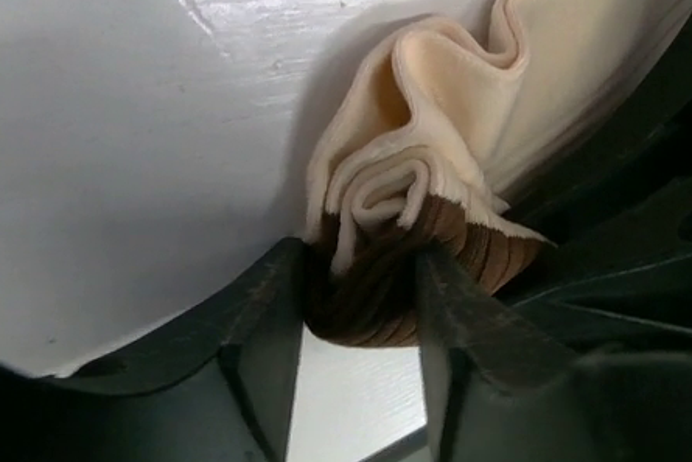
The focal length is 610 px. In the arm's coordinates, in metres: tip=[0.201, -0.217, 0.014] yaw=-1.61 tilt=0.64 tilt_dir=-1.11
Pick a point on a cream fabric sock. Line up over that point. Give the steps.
Cream fabric sock: at (445, 117)
Where the gripper would land: (358, 247)
Offset right in the image ≈ 0.022 m
Offset up in the image ≈ 0.032 m
Image right, in the arm's axes = (cos(yaw), sin(yaw)) = (cos(-1.61), sin(-1.61)) = (-0.039, -0.999)
Image up, in the arm's axes = (-sin(yaw), cos(yaw)) = (0.999, -0.039)
Move = offset right × image right + offset up × image up = 0.022 × (-0.039, -0.999) + 0.032 × (0.999, -0.039) = (0.031, -0.023) m
Target = tip + move = (0.201, -0.217) + (0.031, -0.023) = (0.232, -0.240) m
Distance to move = √(0.031² + (-0.023)²) = 0.039 m
Lined up before moving (within 0.02 m)? 0.039 ≥ 0.02, so no
